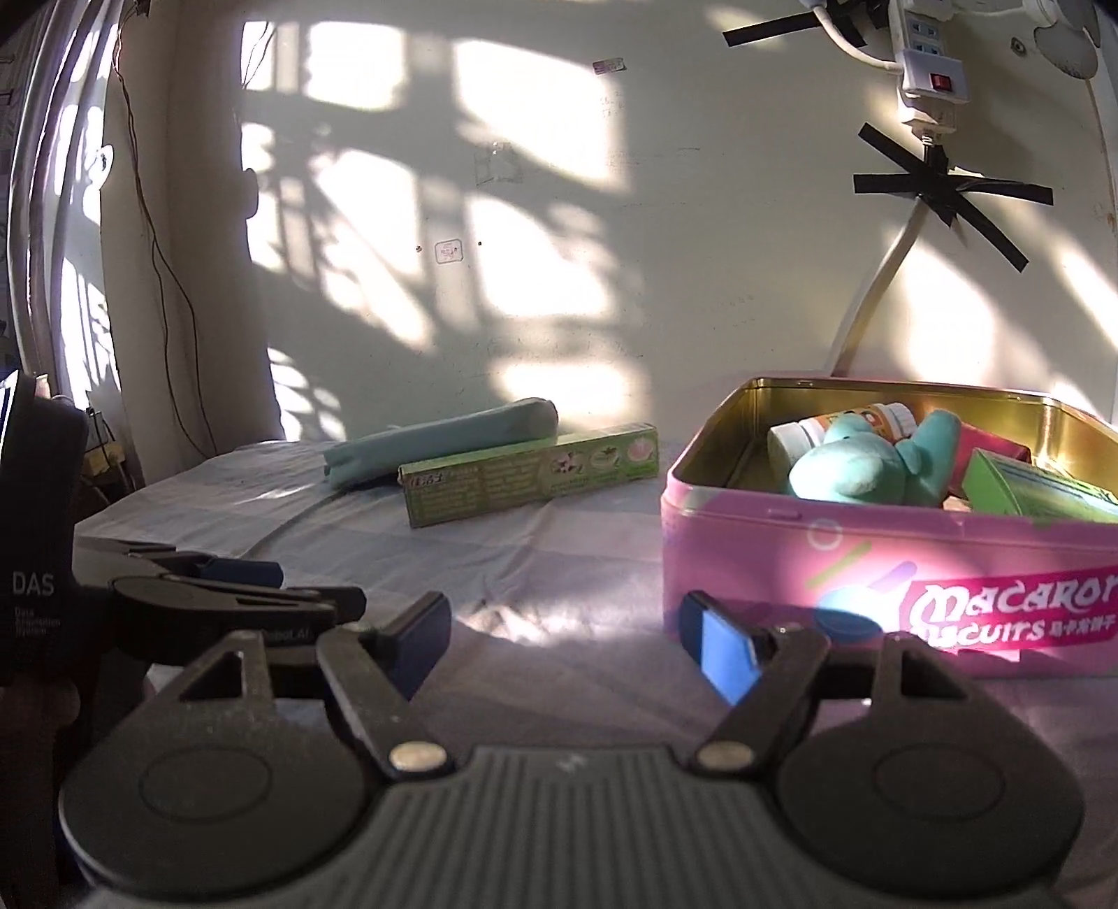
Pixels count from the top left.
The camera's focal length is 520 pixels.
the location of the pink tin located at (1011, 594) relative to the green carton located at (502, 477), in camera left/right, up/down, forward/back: 21.0 cm right, 4.4 cm down and 23.4 cm back
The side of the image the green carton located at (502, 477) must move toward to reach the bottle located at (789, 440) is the right.
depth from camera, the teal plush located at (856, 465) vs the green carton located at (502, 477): closer
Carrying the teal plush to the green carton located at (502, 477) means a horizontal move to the left in the frame.
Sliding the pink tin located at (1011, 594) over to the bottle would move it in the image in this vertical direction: up.
